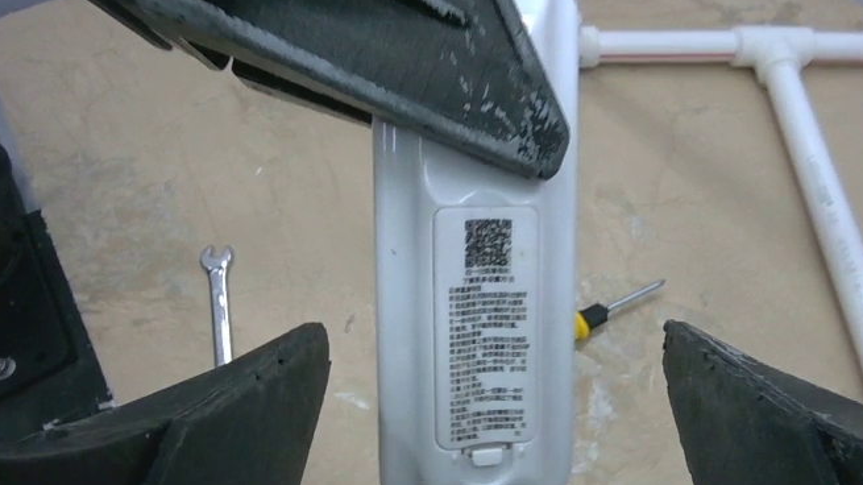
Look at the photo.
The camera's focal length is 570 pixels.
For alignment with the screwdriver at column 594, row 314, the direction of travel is right.
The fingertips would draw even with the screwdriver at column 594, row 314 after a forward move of 13.2 cm.
